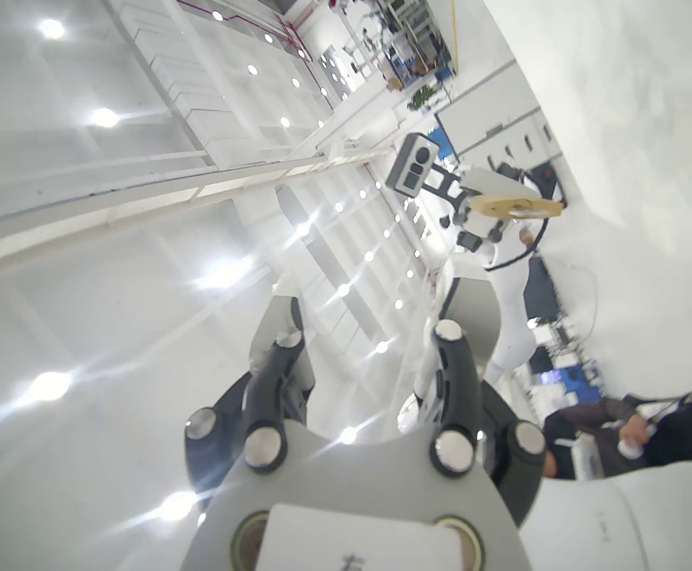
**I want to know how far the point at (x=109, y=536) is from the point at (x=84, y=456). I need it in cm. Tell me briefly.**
The straight-line distance between the point at (x=109, y=536) and the point at (x=84, y=456) is 67.1 cm.

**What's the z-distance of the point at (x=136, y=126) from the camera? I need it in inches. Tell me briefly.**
The depth of the point at (x=136, y=126) is 132.6 in.

